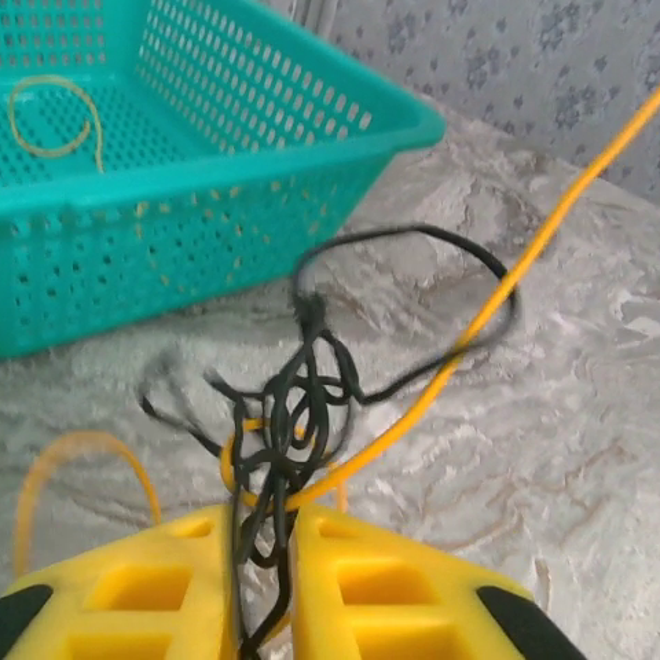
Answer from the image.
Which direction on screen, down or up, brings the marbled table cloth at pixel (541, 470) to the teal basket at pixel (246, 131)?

up

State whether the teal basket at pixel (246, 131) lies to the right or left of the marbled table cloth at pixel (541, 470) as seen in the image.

left

